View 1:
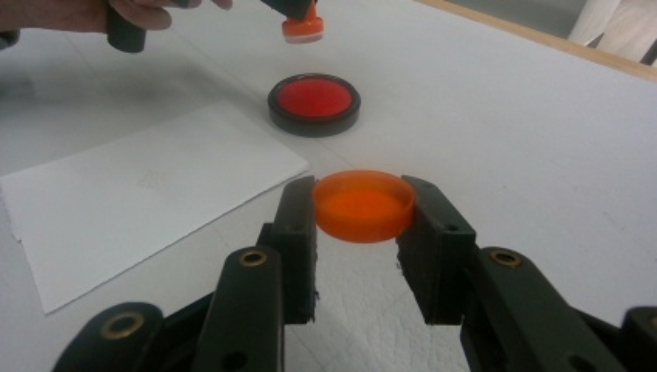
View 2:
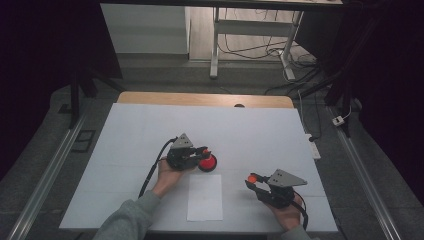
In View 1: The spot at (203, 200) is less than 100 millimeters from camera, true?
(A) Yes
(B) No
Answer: B
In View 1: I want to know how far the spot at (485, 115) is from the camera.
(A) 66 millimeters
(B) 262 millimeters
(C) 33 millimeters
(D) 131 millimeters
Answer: B
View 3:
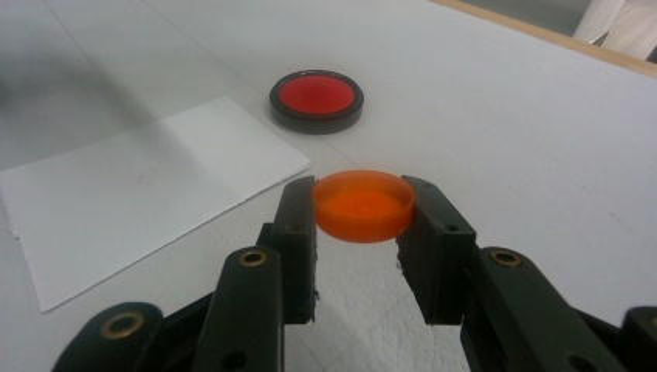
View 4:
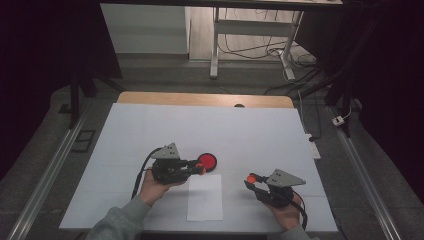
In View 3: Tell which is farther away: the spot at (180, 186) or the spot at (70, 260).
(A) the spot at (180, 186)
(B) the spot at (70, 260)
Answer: A
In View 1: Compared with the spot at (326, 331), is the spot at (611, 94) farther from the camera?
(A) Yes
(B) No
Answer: A
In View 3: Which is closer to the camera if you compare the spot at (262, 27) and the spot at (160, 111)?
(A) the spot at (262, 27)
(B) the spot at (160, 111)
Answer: B
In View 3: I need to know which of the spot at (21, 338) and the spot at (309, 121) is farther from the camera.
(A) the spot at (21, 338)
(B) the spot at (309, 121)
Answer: B
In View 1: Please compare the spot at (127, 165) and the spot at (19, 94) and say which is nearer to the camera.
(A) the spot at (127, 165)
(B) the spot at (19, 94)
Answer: A
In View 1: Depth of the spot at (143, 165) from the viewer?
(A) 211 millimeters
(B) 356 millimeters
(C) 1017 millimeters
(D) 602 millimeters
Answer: A
